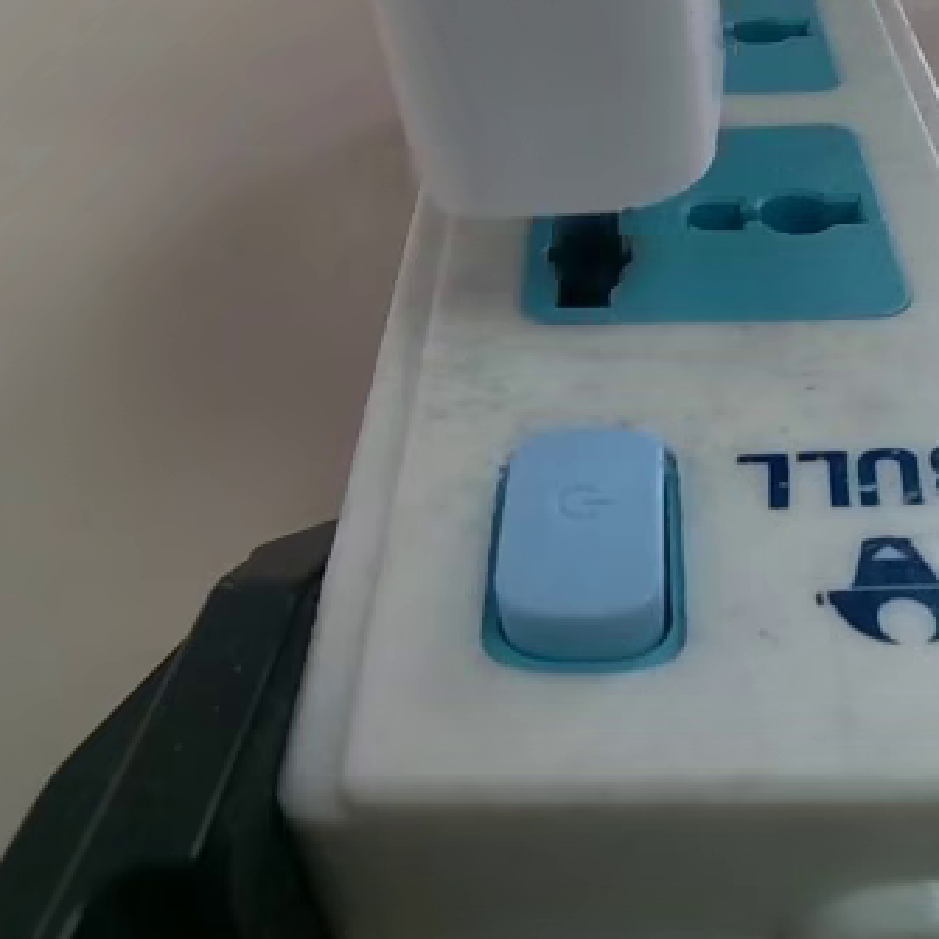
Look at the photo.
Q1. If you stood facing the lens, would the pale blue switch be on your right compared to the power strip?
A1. Yes

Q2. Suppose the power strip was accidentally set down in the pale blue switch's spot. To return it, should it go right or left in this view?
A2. Right

